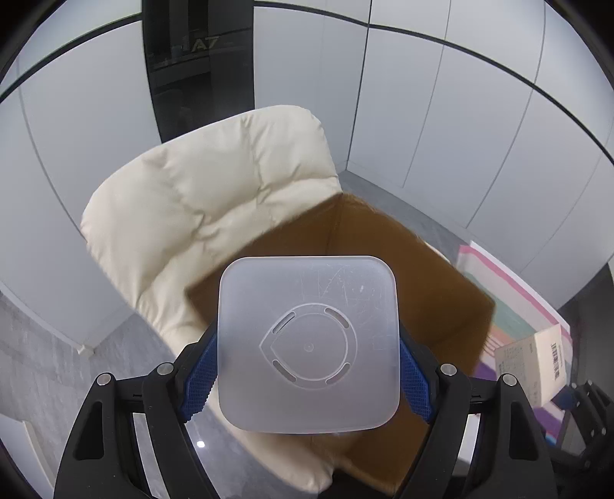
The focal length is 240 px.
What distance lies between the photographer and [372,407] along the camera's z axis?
0.087 meters

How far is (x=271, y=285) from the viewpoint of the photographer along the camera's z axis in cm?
10.2

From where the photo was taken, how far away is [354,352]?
3.67 inches

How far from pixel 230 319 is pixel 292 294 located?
0.030m

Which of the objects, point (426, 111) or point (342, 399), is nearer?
point (342, 399)

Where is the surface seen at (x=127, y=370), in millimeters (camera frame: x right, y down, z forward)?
(-730, 451, 680)

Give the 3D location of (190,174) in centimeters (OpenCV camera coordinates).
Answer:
(-19.3, -14.3, 34.2)

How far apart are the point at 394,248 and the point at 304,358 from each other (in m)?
0.293

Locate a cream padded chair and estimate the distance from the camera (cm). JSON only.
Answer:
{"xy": [215, 200], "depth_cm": 39.1}

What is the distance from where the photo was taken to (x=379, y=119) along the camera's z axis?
1.157 metres

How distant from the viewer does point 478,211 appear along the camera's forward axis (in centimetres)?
104.7

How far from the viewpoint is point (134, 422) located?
560 millimetres

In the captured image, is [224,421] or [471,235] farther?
[471,235]

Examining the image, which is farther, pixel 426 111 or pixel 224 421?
pixel 426 111

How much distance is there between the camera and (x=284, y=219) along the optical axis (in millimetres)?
518

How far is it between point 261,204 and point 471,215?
121.4 cm

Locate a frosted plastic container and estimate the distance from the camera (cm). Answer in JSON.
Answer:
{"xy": [307, 342], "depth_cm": 9.5}

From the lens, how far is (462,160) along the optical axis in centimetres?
95.7
